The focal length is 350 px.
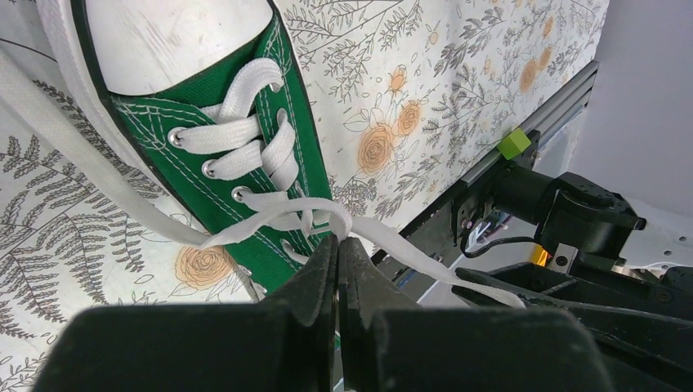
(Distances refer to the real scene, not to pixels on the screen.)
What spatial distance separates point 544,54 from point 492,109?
11.6 centimetres

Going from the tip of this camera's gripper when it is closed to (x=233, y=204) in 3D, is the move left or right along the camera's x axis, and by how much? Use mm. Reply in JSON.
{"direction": "left", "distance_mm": 49}

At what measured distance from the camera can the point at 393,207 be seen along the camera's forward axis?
0.329 meters

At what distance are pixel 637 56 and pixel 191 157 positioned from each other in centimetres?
68.3

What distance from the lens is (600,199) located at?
1.166 feet

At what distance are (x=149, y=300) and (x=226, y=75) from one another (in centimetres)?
13.9

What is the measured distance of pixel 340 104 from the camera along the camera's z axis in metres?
0.236

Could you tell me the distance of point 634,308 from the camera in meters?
0.161

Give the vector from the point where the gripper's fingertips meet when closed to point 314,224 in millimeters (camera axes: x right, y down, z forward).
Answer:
(-14, -7, 20)

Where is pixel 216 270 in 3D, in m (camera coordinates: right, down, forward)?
(-0.083, 0.045, 0.221)

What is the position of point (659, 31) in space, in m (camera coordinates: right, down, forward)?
(0.453, -0.245, 0.507)

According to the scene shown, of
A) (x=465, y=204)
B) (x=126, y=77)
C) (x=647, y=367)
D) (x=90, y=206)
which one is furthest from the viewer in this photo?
(x=465, y=204)

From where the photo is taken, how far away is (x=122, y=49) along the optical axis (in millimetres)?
111

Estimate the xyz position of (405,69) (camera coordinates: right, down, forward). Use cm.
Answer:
(4.4, -9.9, 26.6)

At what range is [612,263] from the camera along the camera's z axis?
35.3 centimetres

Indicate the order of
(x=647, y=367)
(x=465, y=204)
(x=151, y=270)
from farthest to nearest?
(x=465, y=204), (x=151, y=270), (x=647, y=367)

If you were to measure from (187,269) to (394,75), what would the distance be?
19.3cm

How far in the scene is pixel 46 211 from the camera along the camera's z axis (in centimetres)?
14.8

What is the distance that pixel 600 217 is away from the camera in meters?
0.348

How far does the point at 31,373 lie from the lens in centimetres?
17.0

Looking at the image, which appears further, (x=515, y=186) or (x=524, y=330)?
(x=515, y=186)

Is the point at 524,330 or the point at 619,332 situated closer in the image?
the point at 524,330

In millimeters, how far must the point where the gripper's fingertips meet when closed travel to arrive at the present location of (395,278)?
245

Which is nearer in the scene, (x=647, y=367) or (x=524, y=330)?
(x=524, y=330)

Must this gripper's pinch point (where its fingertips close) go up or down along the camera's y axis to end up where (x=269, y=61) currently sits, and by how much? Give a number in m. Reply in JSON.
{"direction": "up", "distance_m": 0.075}

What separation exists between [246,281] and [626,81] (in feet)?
2.193

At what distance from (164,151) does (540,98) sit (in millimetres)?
488
